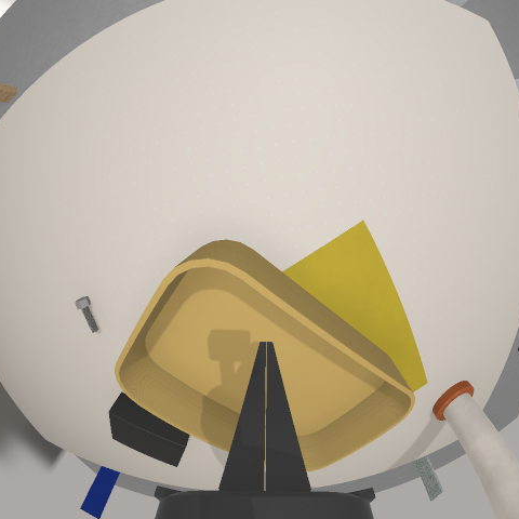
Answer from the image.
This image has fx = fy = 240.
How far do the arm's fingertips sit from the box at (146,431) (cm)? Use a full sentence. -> The separation between the fingertips and the box at (146,431) measures 26.3 cm.
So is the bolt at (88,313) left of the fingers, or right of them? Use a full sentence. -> The lateral correction needed for the bolt at (88,313) is to the left.
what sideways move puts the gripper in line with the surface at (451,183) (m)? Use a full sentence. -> Measured sideways from the fingers, the position of the surface at (451,183) is 0.208 m to the right.
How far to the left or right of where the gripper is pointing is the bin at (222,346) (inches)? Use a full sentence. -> To be in line with the bin at (222,346), the fingertips should slide 2.0 in to the left.
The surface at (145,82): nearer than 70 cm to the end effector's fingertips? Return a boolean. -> true
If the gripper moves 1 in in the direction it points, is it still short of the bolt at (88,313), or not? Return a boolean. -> true
